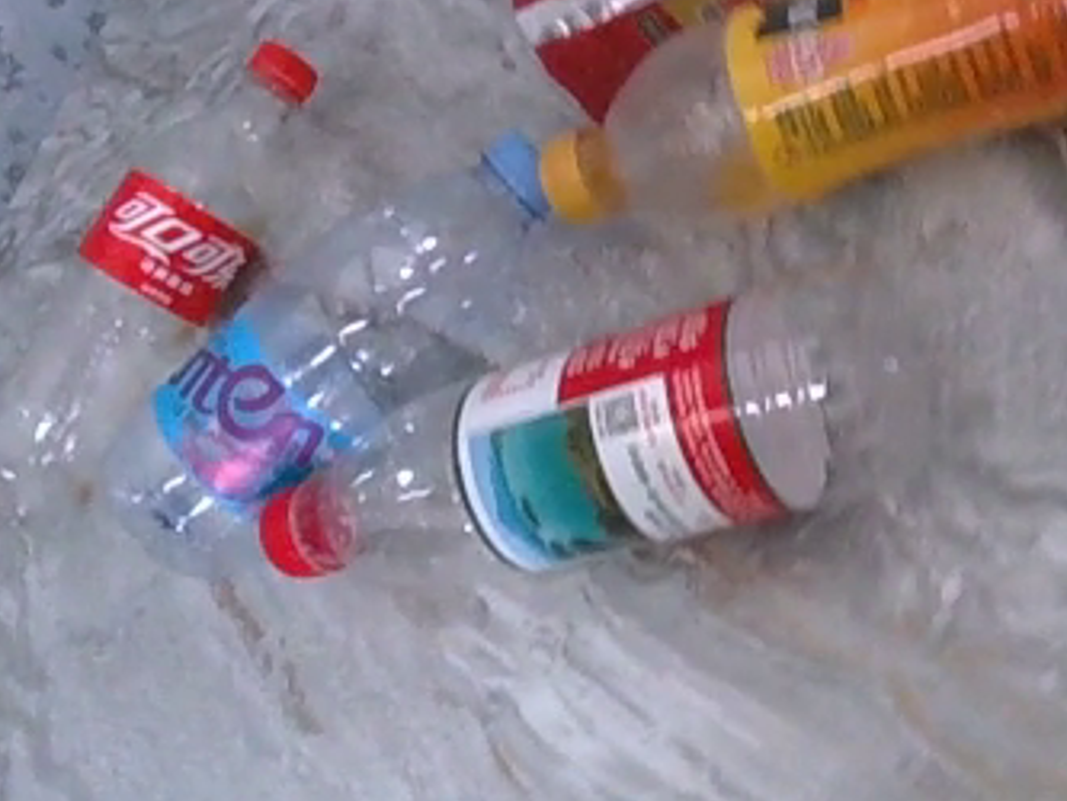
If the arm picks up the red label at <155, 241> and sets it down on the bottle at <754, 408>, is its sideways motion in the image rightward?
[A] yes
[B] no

[A]

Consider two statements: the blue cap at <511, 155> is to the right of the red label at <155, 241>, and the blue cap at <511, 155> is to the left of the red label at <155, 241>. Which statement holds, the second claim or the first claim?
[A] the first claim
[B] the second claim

[A]

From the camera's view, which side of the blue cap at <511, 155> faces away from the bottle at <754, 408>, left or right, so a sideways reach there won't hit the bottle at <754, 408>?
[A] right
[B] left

[B]

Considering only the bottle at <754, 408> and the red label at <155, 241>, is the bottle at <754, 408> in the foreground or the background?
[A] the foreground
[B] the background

[A]

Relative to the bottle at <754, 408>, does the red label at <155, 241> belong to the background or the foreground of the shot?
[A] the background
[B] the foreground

[A]

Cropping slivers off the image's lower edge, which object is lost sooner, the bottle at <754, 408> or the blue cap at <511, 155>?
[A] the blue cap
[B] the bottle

[B]

